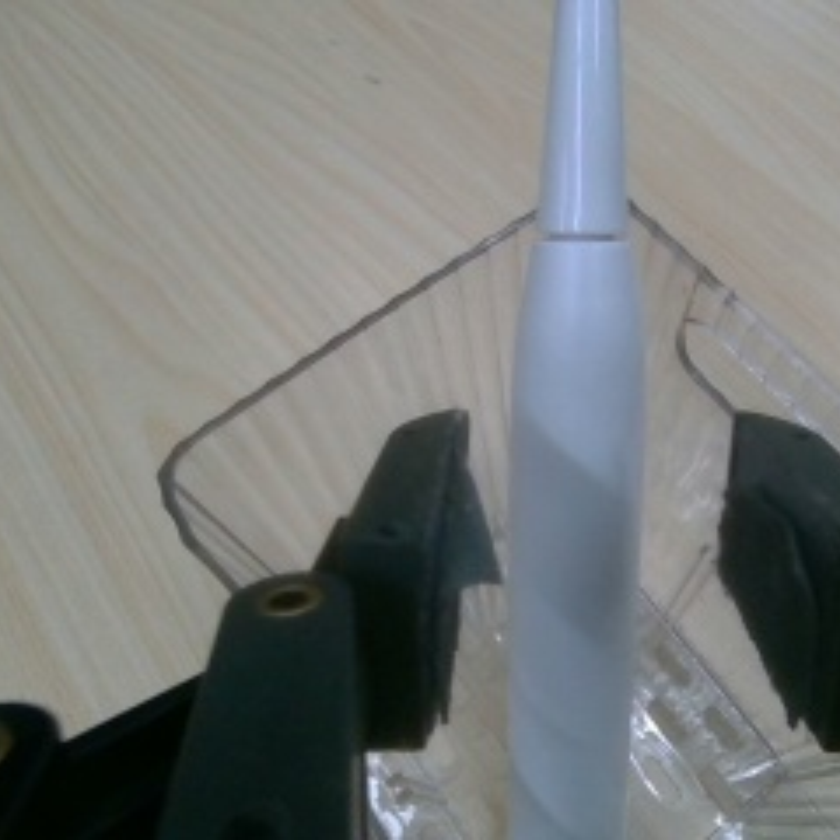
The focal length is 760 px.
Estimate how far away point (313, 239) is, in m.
0.280
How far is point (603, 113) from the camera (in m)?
0.093
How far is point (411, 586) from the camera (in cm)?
7.2
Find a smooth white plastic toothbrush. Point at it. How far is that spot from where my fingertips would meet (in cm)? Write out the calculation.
Where the fingertips would meet: at (587, 464), depth ~ 11.2 cm
Smooth white plastic toothbrush: at (575, 362), depth ~ 10.5 cm
Ahead = object depth - fingertip depth = 10.5 - 11.2 = -0.7 cm
Right of the fingertips ~ -0.2 cm
Down from the fingertips ~ -1.4 cm
Total distance = sqrt(ahead**2 + right**2 + down**2) = sqrt((-0.7)**2 + (-0.2)**2 + (-1.4)**2) = 1.6 cm
